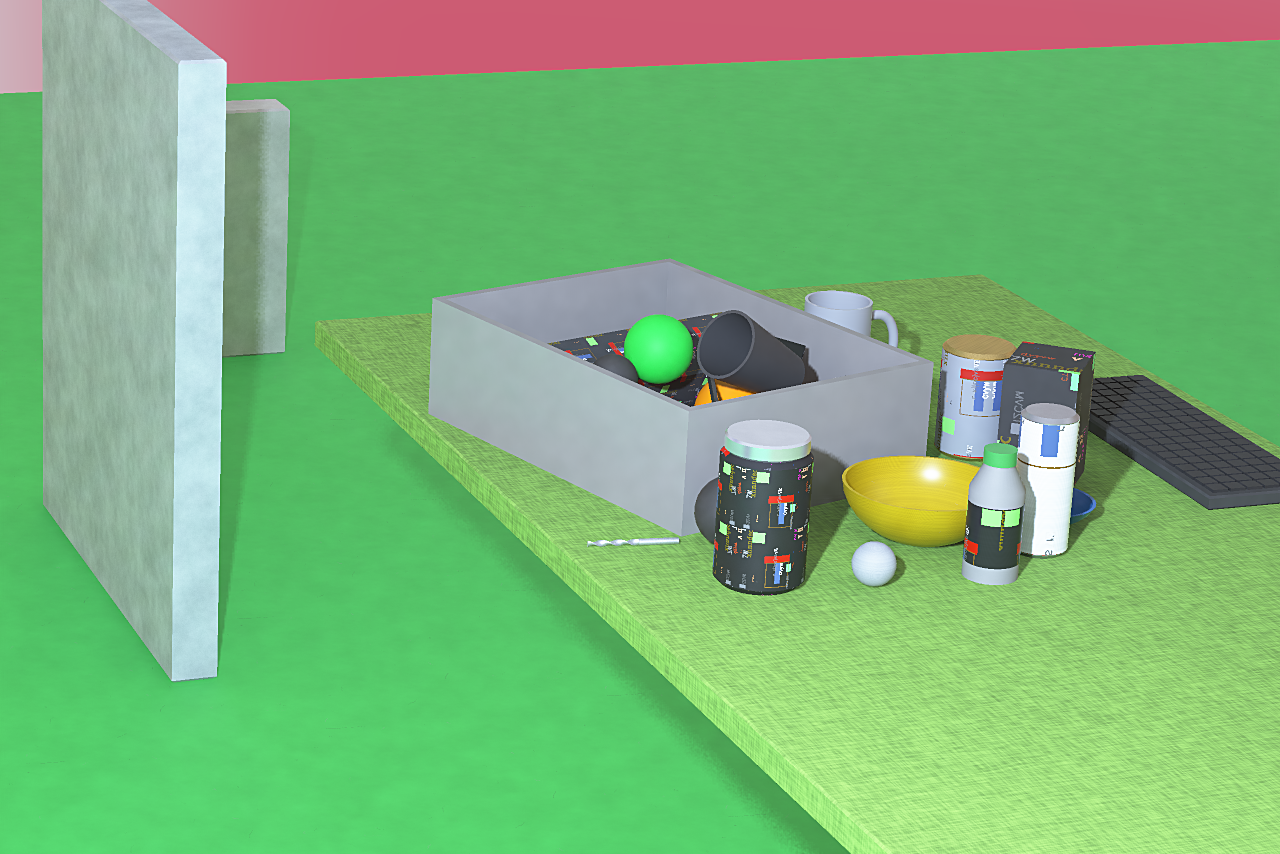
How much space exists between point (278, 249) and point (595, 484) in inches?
105.36

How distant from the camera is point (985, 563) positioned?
3081 mm

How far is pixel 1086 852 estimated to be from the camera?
101.26 inches

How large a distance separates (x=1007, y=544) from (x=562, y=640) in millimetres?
1746

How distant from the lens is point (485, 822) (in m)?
4.20

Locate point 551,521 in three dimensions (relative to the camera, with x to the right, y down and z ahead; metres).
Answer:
(-0.081, 0.086, 3.180)

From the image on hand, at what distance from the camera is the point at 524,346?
130.19 inches

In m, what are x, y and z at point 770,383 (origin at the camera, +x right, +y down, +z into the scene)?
(0.123, -0.041, 3.288)

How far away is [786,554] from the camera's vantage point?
3.02 m

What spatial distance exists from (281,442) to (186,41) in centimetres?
120.2

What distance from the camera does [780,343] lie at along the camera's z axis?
329.6 cm

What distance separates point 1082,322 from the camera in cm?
634.1

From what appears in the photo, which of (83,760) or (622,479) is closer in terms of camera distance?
(622,479)

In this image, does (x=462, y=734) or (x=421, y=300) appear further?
(x=421, y=300)

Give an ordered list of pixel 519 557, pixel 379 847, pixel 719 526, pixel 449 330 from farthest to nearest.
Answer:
pixel 519 557
pixel 379 847
pixel 449 330
pixel 719 526

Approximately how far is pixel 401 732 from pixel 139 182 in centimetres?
78.6

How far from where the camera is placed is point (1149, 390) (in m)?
3.60

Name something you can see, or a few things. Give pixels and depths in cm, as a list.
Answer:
- ball [659,348]: 329.7 cm
- bowl [911,498]: 324.6 cm
